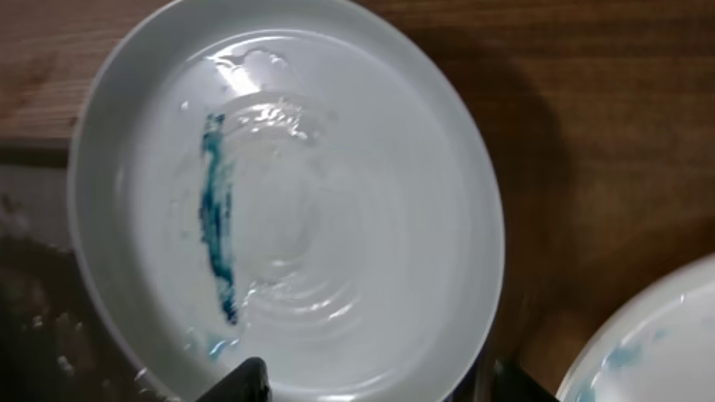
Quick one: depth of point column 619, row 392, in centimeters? Its depth is about 16.2 cm.
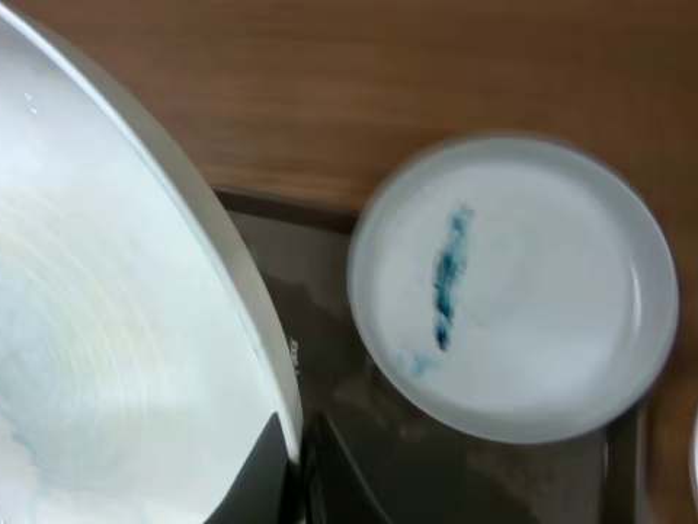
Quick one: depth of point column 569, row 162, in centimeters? Its depth is about 31.4 cm.
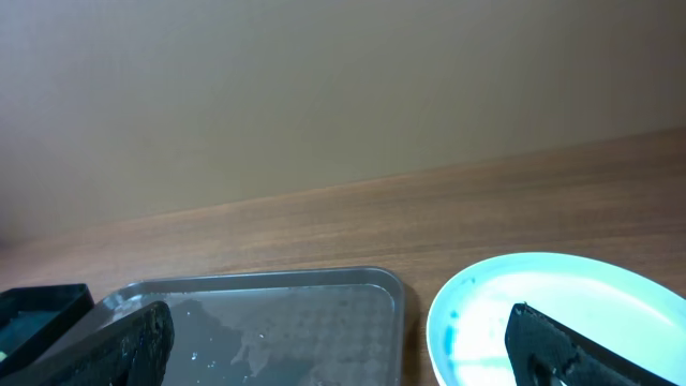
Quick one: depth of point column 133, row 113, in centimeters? Its depth is about 63.5 cm.
